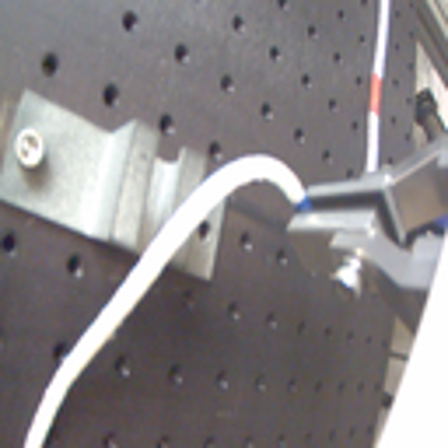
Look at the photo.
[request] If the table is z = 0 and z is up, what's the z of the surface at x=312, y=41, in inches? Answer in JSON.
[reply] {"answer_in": 0.0}
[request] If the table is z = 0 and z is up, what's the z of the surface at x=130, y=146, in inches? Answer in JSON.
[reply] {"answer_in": 1.1}
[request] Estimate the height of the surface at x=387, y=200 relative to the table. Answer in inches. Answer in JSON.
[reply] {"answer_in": 2.8}
